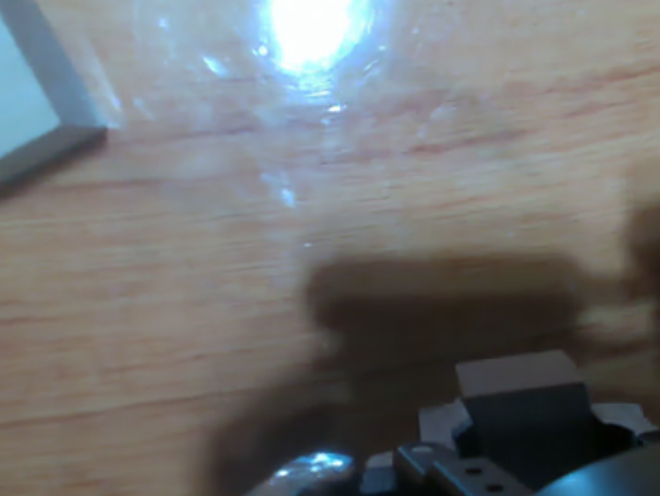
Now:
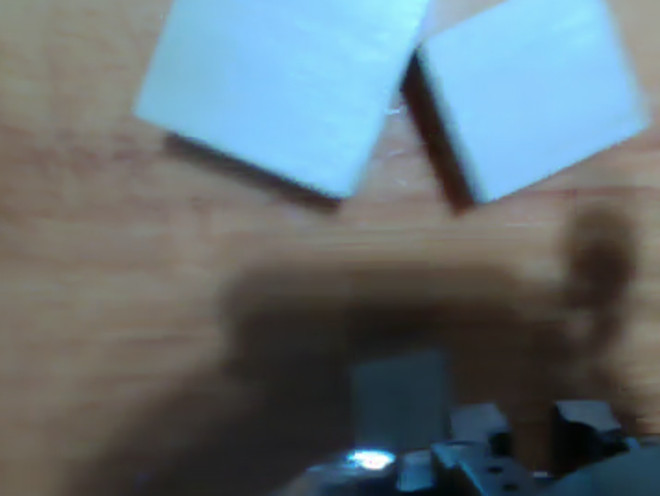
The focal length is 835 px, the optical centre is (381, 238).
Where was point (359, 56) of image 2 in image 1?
out of view
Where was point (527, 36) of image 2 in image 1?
out of view
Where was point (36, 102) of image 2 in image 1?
out of view
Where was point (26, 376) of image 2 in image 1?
out of view
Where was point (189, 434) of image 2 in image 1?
out of view
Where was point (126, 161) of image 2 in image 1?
out of view
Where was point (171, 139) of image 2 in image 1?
out of view
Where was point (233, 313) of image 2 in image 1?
out of view
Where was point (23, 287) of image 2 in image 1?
out of view
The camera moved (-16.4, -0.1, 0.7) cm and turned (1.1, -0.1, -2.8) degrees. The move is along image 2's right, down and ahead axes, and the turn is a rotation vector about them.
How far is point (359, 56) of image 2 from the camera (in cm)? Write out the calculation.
Same point in image 1: out of view, so can't triangulate
Depth by eye ≈ 21.5 cm
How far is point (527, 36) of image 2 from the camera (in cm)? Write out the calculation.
Same point in image 1: out of view, so can't triangulate
Depth by eye ≈ 22.8 cm
